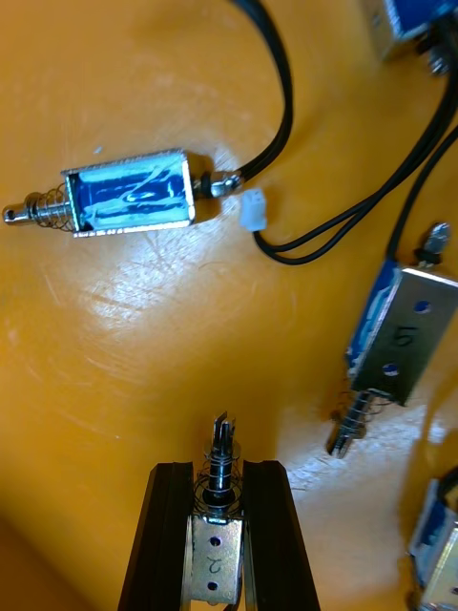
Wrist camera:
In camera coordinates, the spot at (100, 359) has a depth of 0.11 meters.
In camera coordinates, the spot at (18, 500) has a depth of 0.13 meters.
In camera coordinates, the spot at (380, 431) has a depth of 0.10 meters.
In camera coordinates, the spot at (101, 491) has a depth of 0.13 meters.
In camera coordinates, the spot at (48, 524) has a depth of 0.14 meters.
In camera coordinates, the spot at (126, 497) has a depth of 0.12 meters.
